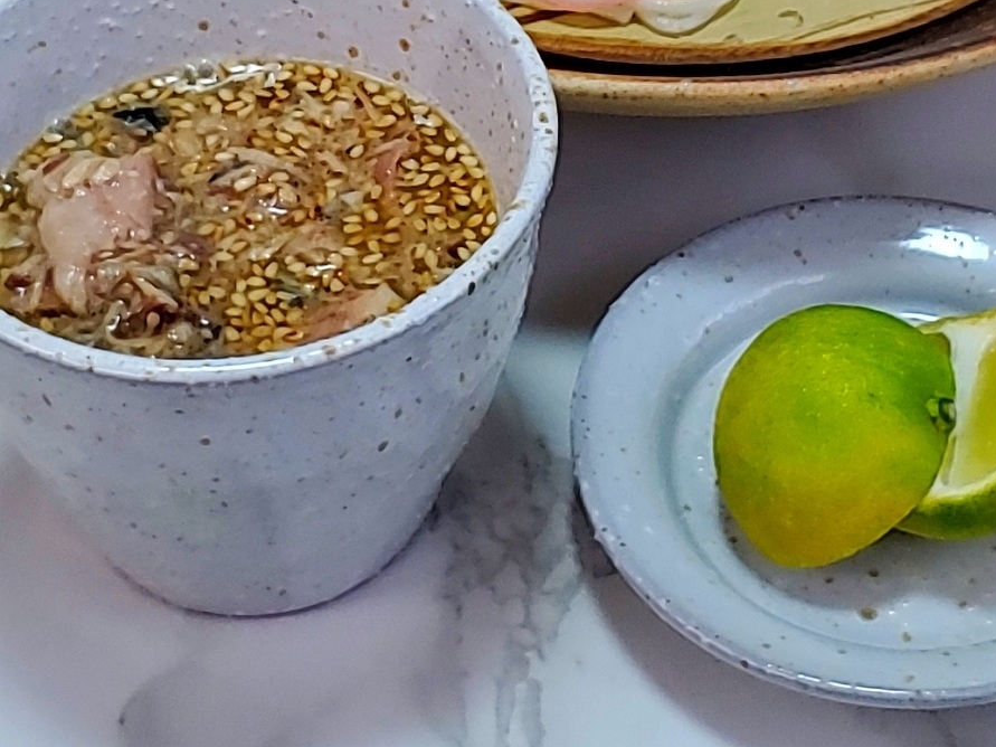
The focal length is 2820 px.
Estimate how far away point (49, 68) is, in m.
0.433
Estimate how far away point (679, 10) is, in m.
0.493
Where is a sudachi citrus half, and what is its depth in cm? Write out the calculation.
Location: (833, 429)
Endpoints: (758, 549), (900, 321)
Apparent size = √((900 − 758)² + (549 − 321)²) = 269 px
Real size ≈ 4.0 cm
Distance = focal length × real size ÷ apparent size = 2820 × 4.0 ÷ 269 = 41.9 cm
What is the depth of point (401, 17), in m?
0.439
